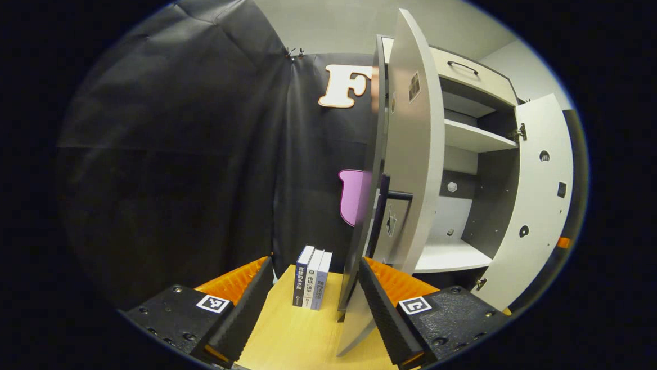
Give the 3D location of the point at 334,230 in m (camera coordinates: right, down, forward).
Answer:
(0.030, 0.250, 0.841)

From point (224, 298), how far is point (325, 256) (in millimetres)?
584

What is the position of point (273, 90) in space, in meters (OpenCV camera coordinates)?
(-0.261, -0.519, 0.734)

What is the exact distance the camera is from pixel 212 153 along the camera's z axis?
0.49m

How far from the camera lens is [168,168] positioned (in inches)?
12.79

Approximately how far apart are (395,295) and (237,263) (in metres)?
0.80

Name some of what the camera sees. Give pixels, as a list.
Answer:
- white shoe cabinet [473, 139]
- wooden floor [296, 342]

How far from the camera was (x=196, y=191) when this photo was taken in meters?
0.44

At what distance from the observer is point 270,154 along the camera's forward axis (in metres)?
0.80

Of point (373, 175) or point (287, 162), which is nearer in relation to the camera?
point (373, 175)

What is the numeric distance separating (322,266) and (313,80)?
94.9cm

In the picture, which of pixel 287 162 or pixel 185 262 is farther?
pixel 287 162

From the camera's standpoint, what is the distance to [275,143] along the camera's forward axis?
82.2 cm

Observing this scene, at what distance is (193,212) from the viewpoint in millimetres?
429

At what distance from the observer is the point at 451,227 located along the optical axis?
0.61 metres

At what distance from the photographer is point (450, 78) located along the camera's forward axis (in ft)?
1.04

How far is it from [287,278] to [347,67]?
3.976 feet

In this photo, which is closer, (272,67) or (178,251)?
(178,251)
